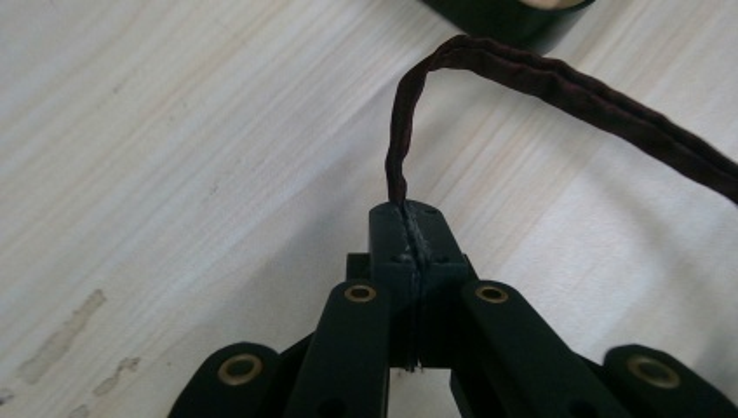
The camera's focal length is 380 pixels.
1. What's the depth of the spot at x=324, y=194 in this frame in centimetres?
13.7 centimetres
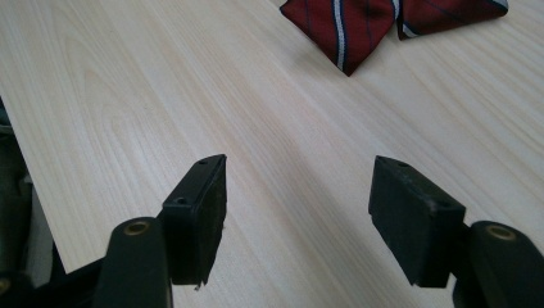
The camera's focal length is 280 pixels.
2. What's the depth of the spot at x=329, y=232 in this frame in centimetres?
15.8 centimetres
